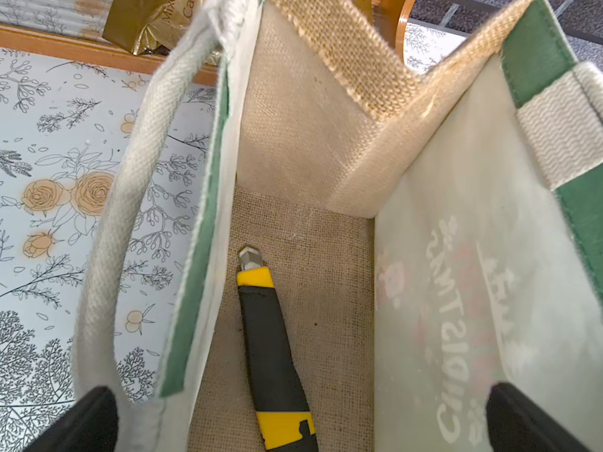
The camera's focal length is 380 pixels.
Depth-wise, along the approach, the black-and-yellow knife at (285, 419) lies in front of the fingers by 4.3 inches.
To center the black-and-yellow knife on the tool axis, the gripper moves 0.3 inches left and 6.9 inches down.
